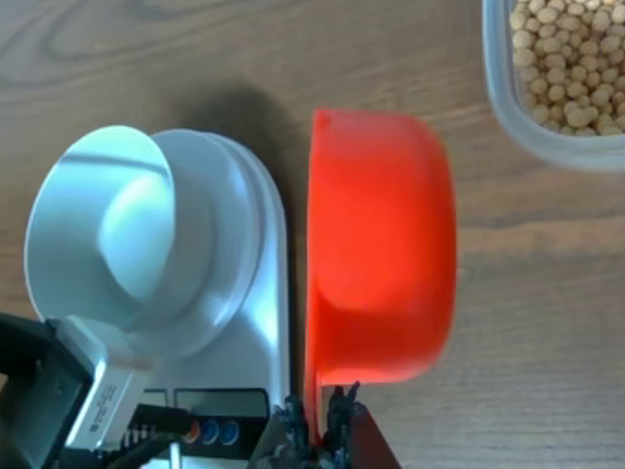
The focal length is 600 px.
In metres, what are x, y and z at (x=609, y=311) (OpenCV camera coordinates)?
(0.131, 0.034, 0.263)

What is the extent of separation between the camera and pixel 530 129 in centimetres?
22.5

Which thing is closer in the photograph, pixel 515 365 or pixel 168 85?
pixel 515 365

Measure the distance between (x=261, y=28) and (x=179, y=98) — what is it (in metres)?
0.079

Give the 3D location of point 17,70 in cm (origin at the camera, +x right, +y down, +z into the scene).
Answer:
(-27.2, -15.1, 54.4)

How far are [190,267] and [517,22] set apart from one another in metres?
0.190

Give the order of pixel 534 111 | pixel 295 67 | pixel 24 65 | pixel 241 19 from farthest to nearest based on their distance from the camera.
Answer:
pixel 24 65, pixel 241 19, pixel 295 67, pixel 534 111

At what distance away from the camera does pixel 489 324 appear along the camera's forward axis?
288 mm

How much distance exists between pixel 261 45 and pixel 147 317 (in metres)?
0.201

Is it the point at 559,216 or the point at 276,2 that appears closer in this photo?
the point at 559,216

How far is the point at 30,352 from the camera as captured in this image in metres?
0.240

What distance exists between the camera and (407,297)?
3.84 inches

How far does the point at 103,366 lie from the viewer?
230mm

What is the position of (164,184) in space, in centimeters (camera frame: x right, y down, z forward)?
(-8.8, -3.0, 35.5)

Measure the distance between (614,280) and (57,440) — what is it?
0.245 meters

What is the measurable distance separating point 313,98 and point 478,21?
10.4 centimetres

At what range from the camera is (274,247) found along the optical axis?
334 mm

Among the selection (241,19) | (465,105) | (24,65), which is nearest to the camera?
(465,105)

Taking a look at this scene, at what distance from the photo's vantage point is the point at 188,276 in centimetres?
30.9

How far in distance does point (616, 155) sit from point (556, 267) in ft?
0.267

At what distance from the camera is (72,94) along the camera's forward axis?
494 millimetres

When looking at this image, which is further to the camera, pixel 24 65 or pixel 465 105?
pixel 24 65

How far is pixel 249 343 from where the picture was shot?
0.329 m
